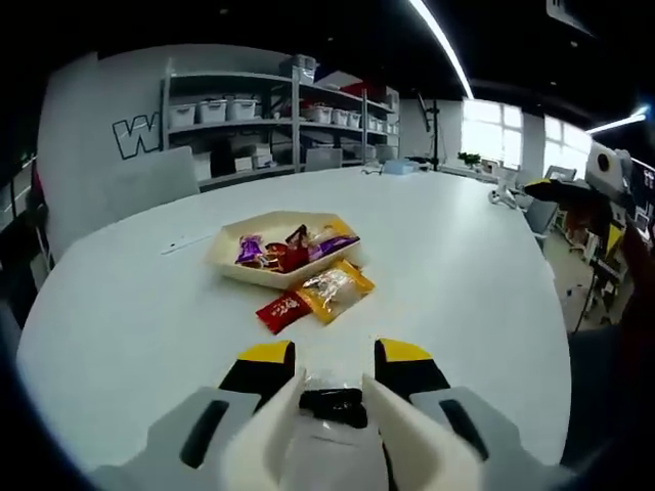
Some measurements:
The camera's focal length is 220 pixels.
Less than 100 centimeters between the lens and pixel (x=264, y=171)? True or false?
false
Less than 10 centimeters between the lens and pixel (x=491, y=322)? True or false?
false
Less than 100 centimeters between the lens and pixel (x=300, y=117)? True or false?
false
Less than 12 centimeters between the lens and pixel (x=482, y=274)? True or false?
false
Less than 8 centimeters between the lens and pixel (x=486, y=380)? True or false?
false
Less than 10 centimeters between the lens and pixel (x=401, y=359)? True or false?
true
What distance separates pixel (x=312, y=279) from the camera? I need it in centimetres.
21.1
